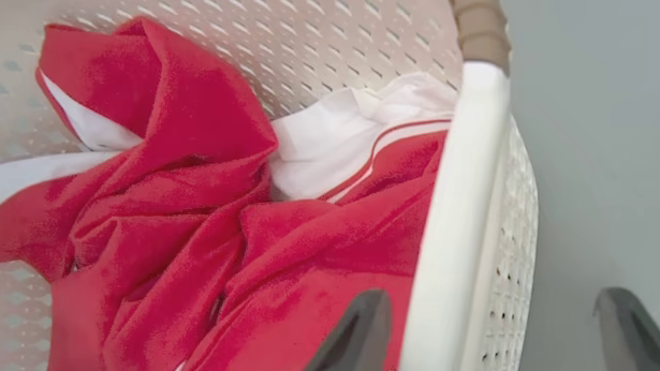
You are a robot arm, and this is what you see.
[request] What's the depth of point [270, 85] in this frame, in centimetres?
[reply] About 28.2 centimetres
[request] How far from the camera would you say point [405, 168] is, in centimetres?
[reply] About 21.8 centimetres
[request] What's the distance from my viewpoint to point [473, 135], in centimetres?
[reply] About 10.2 centimetres
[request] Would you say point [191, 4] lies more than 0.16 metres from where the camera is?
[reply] Yes
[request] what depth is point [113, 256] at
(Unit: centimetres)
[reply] About 25.9 centimetres
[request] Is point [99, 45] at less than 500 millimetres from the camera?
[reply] Yes
